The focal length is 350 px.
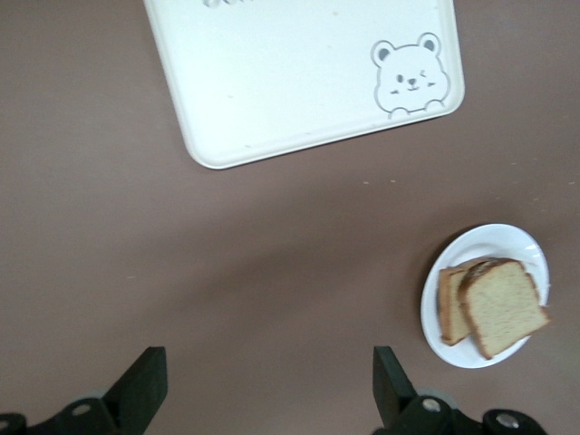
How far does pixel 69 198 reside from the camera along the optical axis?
391 millimetres

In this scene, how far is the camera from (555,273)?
58.4 centimetres

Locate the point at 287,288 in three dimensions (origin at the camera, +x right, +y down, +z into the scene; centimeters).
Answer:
(-0.7, 9.0, 46.9)

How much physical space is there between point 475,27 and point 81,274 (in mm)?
606

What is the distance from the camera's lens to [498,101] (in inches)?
20.14

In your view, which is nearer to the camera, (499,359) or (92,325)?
(92,325)

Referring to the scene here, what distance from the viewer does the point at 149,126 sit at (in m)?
0.402

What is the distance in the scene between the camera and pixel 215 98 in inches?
16.31

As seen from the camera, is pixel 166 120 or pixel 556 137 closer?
pixel 166 120

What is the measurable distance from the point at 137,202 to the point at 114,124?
0.297 feet

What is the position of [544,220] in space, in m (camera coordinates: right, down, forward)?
(0.406, -0.001, 0.563)

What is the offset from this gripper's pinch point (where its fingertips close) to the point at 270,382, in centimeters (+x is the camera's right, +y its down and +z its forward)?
(-2.0, 16.0, 31.7)

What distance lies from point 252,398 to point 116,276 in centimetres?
24.2

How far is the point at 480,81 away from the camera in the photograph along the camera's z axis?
49.9cm

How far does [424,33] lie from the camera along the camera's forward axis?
46.7cm

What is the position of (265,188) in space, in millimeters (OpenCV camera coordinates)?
(-35, -42, 444)

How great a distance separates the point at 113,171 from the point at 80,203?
51mm

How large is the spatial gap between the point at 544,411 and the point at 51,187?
33.04 inches

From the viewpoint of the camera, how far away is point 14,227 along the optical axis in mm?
382

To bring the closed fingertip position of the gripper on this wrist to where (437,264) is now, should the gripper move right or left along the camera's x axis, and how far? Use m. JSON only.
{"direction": "right", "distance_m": 0.216}

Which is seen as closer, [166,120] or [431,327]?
[166,120]

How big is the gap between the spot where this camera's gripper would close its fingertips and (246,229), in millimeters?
290

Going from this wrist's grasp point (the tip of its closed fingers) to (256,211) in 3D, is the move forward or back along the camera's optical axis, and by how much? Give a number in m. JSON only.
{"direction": "forward", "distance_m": 0.281}

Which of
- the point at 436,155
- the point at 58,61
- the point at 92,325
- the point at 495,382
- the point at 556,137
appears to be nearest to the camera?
the point at 58,61

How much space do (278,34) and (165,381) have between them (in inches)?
15.81

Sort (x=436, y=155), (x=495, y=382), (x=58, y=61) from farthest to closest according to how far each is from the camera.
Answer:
1. (x=495, y=382)
2. (x=436, y=155)
3. (x=58, y=61)

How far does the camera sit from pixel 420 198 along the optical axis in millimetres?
501
